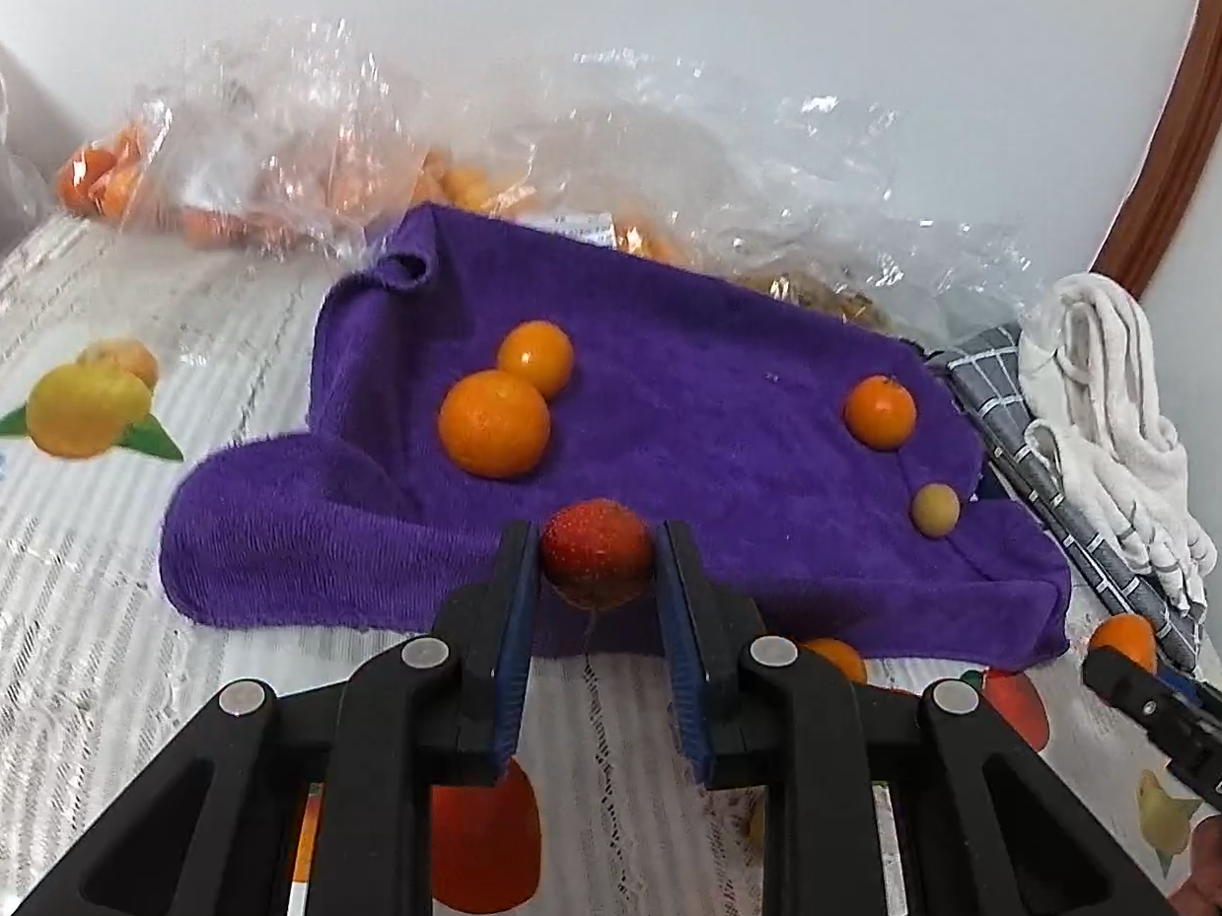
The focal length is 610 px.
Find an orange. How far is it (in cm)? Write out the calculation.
Pixel: (493, 426)
Edge pixels: (442, 403), (544, 447)
Size in the image = √((544 - 442)² + (447 - 403)²) = 111 px
Real size ≈ 3.8 cm
Distance from the camera = focal length · real size / size in the image = 610 · 3.8 / 111 = 20.9 cm
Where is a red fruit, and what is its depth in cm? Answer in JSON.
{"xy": [597, 554], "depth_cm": 11.0}
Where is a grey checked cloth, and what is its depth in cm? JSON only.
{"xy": [980, 368], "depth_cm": 39.2}
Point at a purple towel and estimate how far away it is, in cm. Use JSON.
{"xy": [701, 403], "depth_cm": 29.6}
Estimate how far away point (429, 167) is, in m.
0.311
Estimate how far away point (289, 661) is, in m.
0.139
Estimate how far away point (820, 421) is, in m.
0.319
